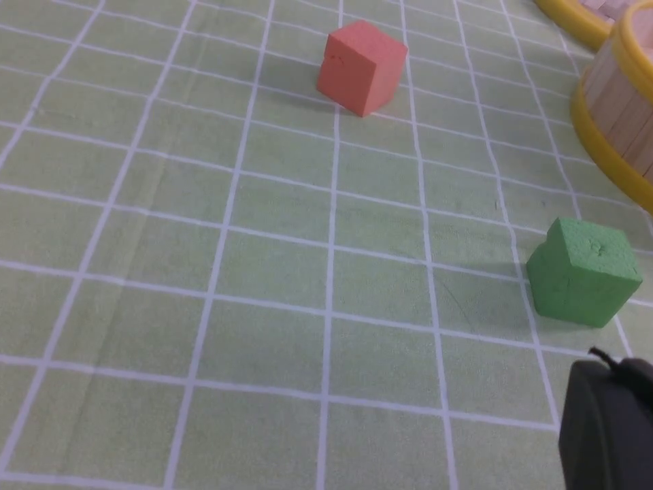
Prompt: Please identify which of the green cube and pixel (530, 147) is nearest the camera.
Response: The green cube

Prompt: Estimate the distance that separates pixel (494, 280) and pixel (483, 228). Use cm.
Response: Around 3.6 cm

